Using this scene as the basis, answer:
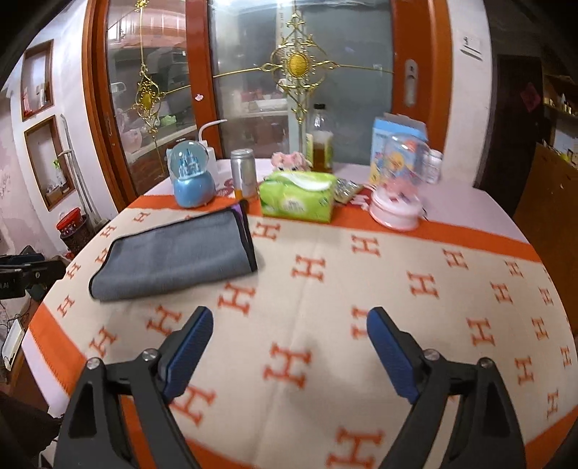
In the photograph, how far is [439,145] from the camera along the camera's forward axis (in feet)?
1.767

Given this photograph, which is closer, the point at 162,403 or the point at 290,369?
the point at 162,403

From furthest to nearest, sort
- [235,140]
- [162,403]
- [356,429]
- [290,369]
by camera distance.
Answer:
[235,140] > [290,369] > [356,429] > [162,403]

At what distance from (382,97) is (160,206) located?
730 millimetres

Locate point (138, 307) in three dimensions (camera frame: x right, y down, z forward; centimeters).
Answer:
(-22.7, 8.9, 26.5)

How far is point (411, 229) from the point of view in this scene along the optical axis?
383 mm

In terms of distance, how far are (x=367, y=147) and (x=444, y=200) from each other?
0.321 metres

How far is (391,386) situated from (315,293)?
153mm

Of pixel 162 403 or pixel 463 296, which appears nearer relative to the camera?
pixel 162 403

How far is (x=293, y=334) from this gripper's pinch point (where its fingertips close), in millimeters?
128

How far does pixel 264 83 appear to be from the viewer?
58.4 centimetres

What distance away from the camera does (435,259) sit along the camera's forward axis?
1.046 ft

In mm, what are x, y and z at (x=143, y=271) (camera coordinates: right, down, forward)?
(-240, 38, 304)

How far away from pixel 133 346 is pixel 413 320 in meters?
0.368

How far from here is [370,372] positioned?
19.8 cm

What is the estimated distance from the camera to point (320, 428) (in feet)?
0.513

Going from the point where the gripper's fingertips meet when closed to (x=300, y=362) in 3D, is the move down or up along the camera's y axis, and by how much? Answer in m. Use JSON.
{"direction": "down", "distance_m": 0.086}

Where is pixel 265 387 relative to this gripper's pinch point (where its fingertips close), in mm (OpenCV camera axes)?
(-26, 106, 63)

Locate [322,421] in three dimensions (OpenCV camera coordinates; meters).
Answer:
(0.031, 0.166, 0.162)

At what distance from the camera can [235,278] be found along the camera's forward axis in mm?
308

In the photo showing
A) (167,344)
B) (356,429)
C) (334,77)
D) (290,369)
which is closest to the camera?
(167,344)

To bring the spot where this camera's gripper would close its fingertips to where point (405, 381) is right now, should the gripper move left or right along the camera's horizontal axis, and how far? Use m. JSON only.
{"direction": "right", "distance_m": 0.043}

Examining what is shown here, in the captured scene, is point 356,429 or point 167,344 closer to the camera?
point 167,344

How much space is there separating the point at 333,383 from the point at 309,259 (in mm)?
189

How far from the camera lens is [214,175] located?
1.994 feet

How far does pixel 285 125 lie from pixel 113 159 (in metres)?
1.046

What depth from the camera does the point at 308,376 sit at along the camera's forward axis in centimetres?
20.1
